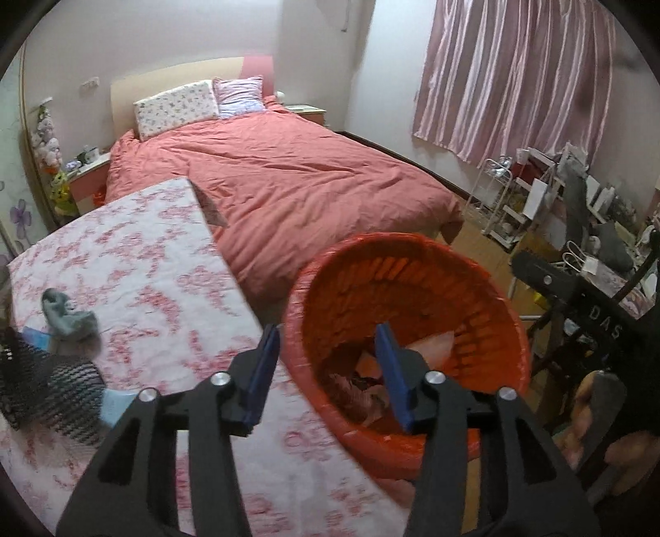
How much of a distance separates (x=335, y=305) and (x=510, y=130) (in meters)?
2.10

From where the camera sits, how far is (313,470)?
0.13 m

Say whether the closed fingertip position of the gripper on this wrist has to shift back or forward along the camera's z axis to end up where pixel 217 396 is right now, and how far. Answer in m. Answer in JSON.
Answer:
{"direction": "back", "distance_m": 0.065}

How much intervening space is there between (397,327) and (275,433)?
1.004 feet

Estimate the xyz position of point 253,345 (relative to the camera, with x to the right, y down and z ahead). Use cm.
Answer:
(-5.9, 5.9, 18.8)

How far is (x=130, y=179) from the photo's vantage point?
2.927 ft

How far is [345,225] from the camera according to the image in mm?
736

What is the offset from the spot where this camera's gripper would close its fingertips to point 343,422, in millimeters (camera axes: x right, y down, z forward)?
(11, 75, 29)

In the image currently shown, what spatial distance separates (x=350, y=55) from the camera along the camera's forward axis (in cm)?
214.6

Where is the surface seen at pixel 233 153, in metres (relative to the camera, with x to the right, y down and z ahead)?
(-0.478, -0.583, 1.122)

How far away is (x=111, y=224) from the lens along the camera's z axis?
27.1 centimetres

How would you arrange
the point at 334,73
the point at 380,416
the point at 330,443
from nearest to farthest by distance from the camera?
the point at 330,443, the point at 380,416, the point at 334,73

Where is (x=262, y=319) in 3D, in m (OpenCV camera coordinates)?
(-0.169, 0.125, 0.626)

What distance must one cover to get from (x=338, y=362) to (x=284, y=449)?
0.961ft

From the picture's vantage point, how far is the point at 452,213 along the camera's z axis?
1056mm

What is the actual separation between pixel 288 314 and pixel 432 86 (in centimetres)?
251.9

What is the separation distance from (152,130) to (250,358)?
2030 millimetres

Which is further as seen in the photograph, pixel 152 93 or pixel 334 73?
pixel 334 73

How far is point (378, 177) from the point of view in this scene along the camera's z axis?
1.01 m

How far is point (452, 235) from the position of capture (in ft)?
3.94

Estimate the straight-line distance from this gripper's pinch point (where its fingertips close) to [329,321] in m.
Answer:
0.22

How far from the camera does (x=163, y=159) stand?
3.434ft

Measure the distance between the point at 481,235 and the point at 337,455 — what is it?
1.98 m

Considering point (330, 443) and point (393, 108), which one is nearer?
point (330, 443)

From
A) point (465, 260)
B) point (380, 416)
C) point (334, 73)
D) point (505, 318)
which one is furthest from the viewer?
point (334, 73)

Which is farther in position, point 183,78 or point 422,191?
point 183,78

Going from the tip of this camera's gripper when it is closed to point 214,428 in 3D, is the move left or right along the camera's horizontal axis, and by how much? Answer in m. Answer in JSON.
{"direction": "left", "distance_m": 0.030}
